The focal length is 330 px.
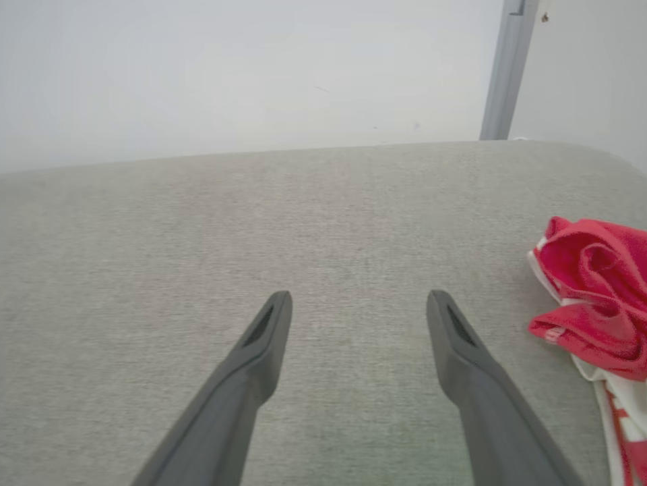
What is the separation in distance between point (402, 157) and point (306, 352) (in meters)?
0.227

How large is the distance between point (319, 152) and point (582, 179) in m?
0.257

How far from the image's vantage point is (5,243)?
0.968 ft

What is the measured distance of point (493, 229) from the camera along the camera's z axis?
0.238m

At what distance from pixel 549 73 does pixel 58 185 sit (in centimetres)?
66.1

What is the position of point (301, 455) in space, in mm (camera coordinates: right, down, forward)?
(-10, 97, 153)

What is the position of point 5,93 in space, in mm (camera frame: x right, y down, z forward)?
(-500, -235, 535)

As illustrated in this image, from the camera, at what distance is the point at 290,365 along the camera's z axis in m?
0.182

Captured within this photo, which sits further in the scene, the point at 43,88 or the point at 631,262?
the point at 43,88

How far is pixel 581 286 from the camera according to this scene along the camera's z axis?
139 millimetres

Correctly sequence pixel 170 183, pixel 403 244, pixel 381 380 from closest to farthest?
pixel 381 380 < pixel 403 244 < pixel 170 183

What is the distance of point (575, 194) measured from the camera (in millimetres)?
265

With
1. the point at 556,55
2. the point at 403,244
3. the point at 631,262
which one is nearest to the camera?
the point at 631,262

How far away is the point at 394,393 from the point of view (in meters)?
0.163

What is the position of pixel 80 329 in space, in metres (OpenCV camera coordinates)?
(-0.151, 0.054, 0.216)

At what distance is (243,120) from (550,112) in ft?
1.642

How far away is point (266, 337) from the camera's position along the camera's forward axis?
8.7 centimetres

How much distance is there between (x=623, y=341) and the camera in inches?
4.74

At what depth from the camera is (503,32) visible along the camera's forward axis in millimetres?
444

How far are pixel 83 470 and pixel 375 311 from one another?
0.537 feet

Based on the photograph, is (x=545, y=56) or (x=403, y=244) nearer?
(x=403, y=244)

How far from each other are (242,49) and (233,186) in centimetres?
27.6

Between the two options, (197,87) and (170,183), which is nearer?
(170,183)
